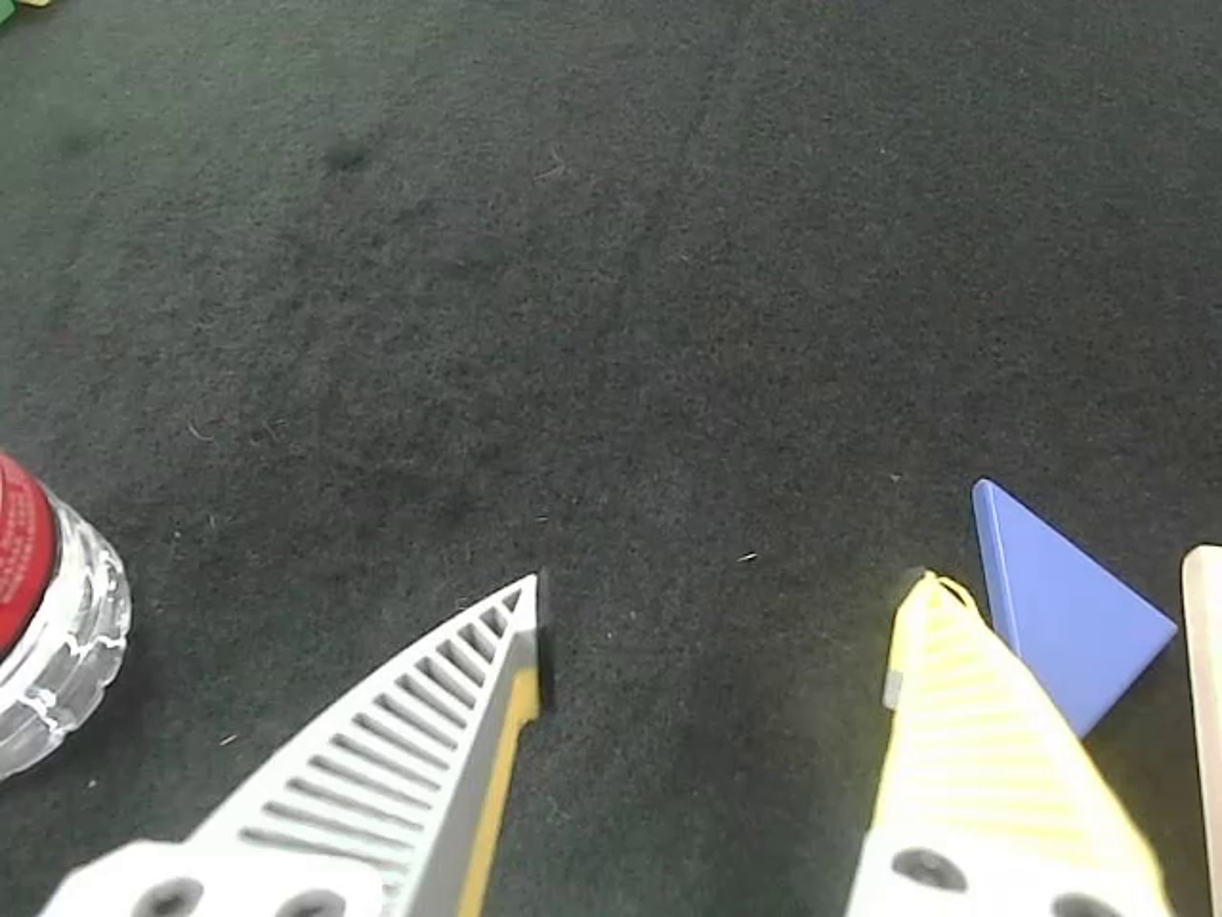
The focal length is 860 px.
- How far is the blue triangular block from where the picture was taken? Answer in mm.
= 171
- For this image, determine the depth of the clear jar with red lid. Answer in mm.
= 160
